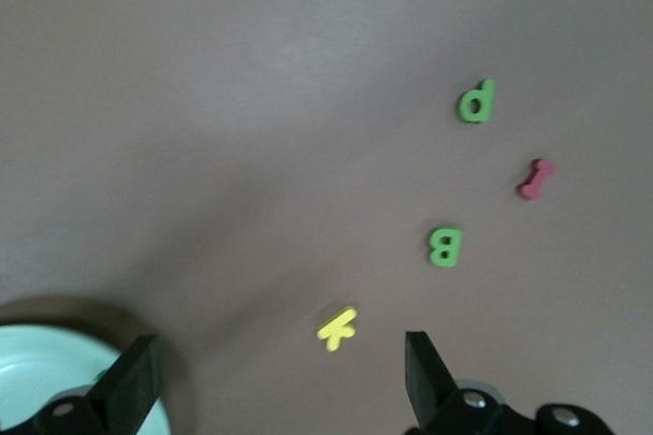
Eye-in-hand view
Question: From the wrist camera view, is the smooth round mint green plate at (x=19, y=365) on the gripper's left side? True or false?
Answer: true

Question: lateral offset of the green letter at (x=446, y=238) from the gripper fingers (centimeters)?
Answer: 12.1 cm to the right

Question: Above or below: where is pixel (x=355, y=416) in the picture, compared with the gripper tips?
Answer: below

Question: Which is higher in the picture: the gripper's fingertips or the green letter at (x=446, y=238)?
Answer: the green letter at (x=446, y=238)

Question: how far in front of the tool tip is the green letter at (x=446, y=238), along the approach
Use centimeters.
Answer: 17.1 cm

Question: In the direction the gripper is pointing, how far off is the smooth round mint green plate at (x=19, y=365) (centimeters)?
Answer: 12.7 cm

